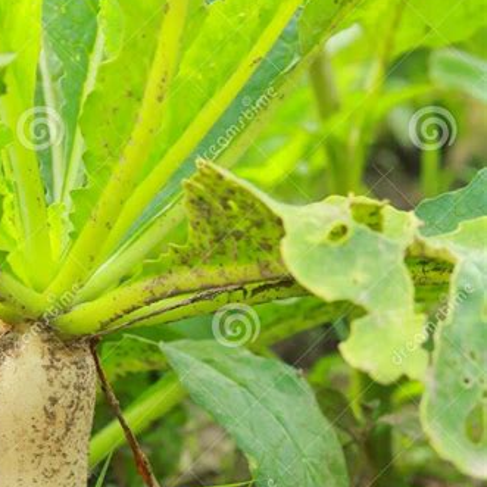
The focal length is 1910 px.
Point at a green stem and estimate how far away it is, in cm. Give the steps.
Location: (174, 294)
Edge pixels: (53, 321), (289, 277)
Span in the image = sqrt((289 - 53)^2 + (321 - 277)^2) = 240 px
Physical span: about 9.0 cm
Distance = focal length * physical span / span in the image = 1910 * 9.0 / 240 = 71.6 cm
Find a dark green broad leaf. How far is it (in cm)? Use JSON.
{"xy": [281, 468], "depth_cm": 75.2}
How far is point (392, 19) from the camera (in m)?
0.986
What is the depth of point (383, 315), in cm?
61.5
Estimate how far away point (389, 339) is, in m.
0.614
